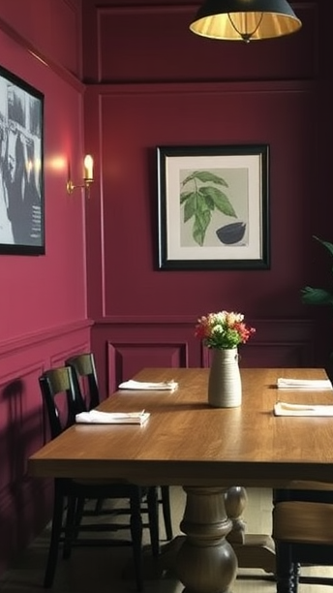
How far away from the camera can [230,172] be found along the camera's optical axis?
5.34 m

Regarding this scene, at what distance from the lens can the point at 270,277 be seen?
17.6 ft

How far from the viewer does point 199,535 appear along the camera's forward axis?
289cm

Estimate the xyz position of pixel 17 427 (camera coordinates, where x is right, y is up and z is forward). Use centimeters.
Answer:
(-71, -63, 394)

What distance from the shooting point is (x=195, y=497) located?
2.90 meters

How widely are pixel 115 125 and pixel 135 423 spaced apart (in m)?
2.92

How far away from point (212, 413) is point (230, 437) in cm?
46

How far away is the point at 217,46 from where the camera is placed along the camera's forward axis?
533cm

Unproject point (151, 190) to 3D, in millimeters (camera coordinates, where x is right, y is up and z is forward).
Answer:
(-98, 701, 5405)

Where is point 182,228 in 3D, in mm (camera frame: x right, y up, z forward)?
(106, 450, 5378)

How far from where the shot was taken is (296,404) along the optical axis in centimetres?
333

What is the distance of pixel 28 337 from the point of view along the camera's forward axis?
13.4ft

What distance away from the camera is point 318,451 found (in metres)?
2.49

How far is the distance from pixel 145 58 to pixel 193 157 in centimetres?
72

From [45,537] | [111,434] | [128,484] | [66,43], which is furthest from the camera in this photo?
[66,43]

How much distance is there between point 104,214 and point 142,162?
0.43m

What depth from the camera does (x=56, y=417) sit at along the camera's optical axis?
11.5ft

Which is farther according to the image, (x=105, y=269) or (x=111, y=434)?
(x=105, y=269)

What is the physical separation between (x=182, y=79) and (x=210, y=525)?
3317 millimetres

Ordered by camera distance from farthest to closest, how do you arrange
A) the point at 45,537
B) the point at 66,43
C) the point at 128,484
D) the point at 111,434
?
the point at 66,43 → the point at 45,537 → the point at 128,484 → the point at 111,434

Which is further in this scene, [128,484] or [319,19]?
[319,19]

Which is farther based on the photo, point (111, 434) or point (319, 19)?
point (319, 19)

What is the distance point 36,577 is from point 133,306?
2177 mm
